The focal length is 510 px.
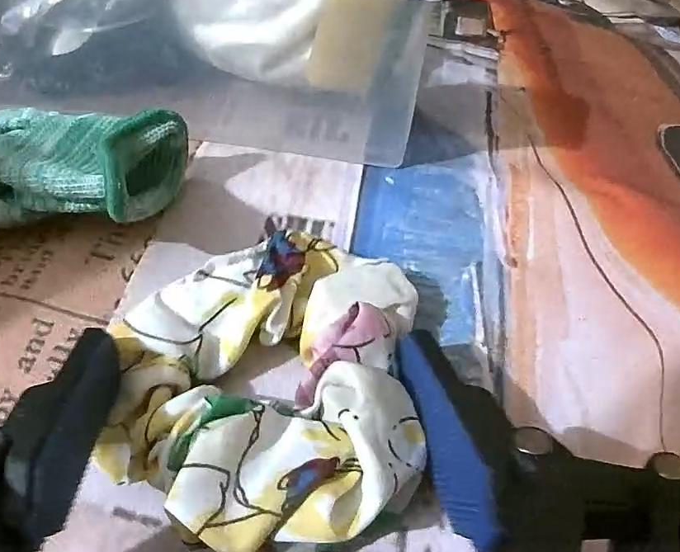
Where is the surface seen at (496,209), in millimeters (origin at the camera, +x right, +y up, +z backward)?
(56, 22, -174)

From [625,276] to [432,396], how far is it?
0.10m

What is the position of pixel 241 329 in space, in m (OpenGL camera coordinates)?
(-0.023, -0.013, -0.117)

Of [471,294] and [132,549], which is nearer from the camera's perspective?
[132,549]

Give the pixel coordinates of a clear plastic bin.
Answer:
(153,56)

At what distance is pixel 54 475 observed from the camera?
6.9cm

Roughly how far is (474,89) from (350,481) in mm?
196

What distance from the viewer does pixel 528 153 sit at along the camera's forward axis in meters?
0.20

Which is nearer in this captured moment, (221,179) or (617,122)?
(221,179)

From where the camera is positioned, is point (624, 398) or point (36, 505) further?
point (624, 398)

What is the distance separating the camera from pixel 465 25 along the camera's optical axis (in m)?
0.27

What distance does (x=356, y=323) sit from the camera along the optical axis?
11.1 cm

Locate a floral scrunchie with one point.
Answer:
[269,403]

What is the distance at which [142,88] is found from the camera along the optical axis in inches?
6.89

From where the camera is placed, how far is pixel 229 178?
0.586 ft

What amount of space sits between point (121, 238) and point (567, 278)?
14.6 centimetres

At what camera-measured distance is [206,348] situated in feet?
0.38

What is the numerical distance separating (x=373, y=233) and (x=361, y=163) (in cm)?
3.5

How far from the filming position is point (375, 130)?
176 mm
